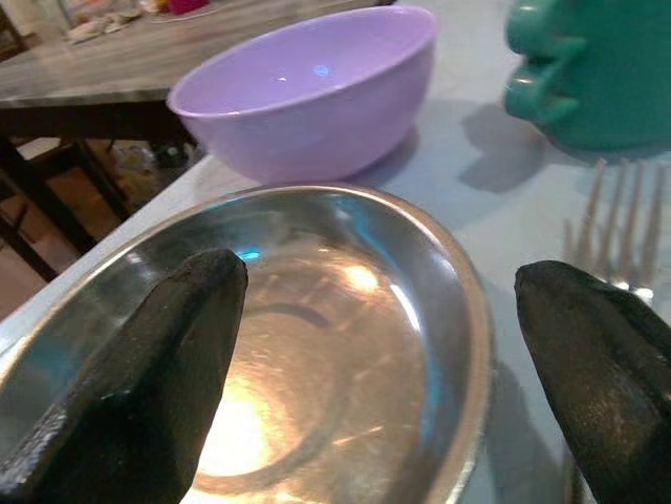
Q1. Locate the fork and estimate the distance from the camera (centimetres).
A1. (613,225), 15.0 cm

